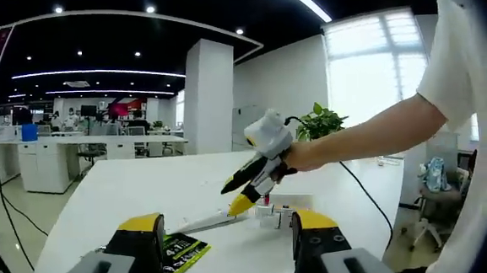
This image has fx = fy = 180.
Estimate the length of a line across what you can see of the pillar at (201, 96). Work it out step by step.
Physical size: about 88.2 cm
Endpoints: (185, 96), (232, 98)
Size in the image = sqrt((232 - 185)^2 + (98 - 96)^2) = 47 px
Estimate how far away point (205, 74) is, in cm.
295.2
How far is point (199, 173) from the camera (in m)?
0.76
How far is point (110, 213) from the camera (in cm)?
32.7
